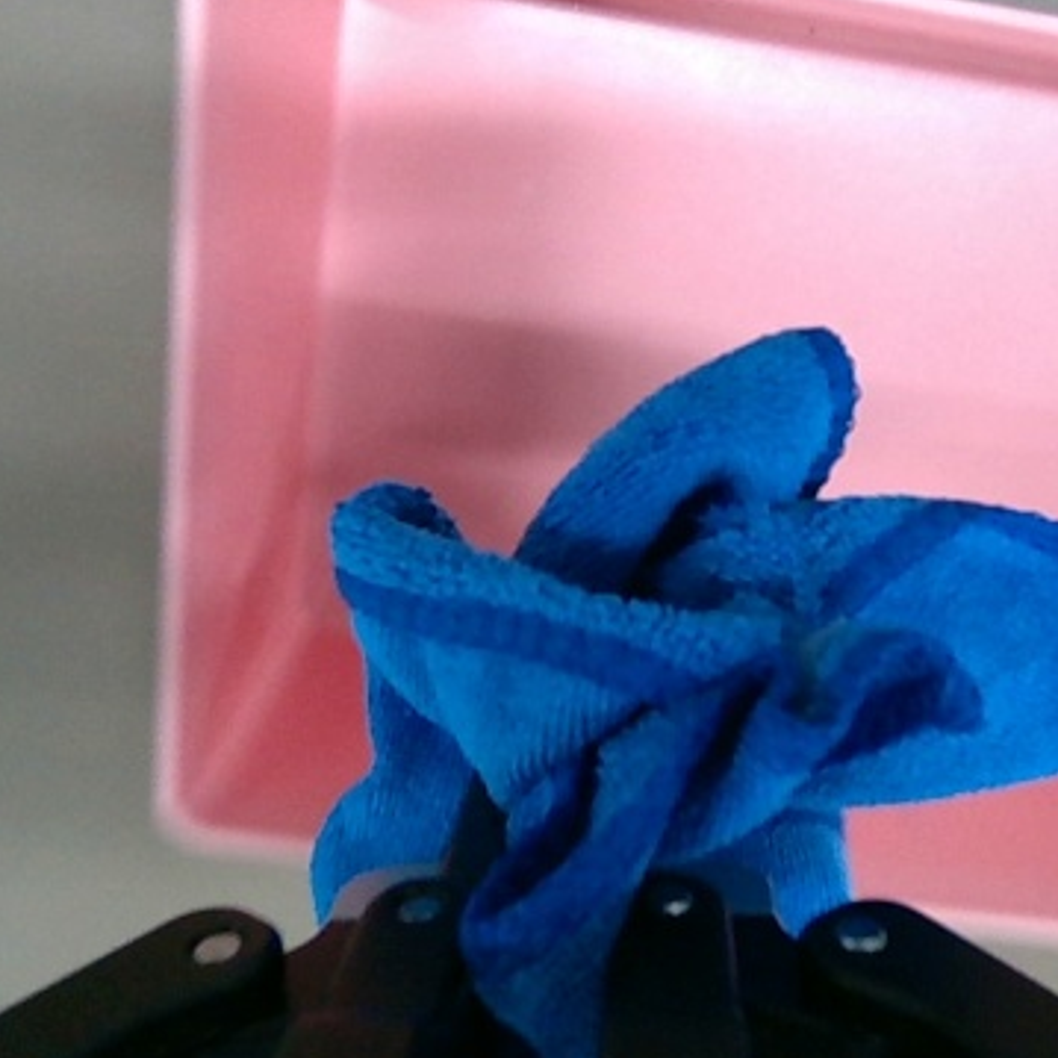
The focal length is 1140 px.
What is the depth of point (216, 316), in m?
0.274
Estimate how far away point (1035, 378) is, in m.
0.361
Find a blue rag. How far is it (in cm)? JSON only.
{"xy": [714, 658], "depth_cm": 11.5}
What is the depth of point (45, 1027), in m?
0.098
